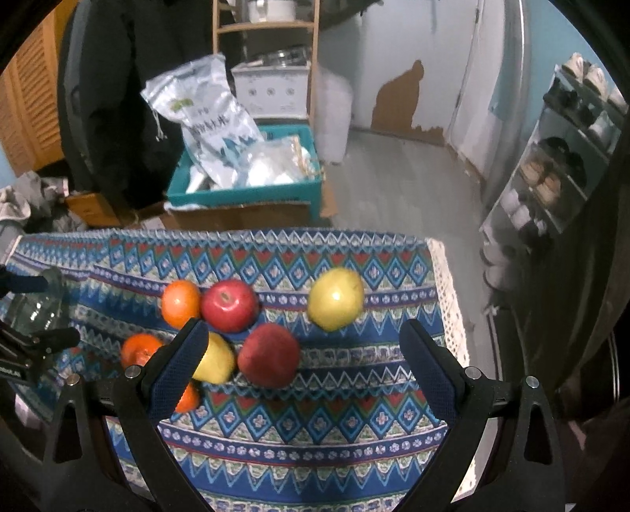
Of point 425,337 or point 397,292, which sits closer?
point 425,337

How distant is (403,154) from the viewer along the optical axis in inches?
50.69

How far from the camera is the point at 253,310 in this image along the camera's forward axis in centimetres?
28.0

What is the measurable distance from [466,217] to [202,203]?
3.680ft

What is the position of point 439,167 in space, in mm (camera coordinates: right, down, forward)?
(811, -522, 1234)

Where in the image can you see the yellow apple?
(335, 298)

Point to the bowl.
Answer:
[33, 303]

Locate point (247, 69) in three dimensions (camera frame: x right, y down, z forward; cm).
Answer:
(-15.5, -50.3, 50.4)

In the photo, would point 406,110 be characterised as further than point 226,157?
Yes

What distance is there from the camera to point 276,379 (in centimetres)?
22.6

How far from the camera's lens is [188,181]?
55.8 cm

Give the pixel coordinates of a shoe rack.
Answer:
(567, 149)

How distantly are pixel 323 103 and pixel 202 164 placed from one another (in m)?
0.648

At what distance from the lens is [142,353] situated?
217 millimetres

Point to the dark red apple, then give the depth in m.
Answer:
(269,355), 0.227 m

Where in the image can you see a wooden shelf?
(267,25)

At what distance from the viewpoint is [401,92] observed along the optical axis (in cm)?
118.0

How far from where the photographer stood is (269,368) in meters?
0.224

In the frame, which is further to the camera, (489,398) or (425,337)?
(425,337)

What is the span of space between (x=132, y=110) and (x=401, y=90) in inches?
56.44

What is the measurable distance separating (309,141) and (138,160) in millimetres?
518

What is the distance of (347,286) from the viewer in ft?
0.889
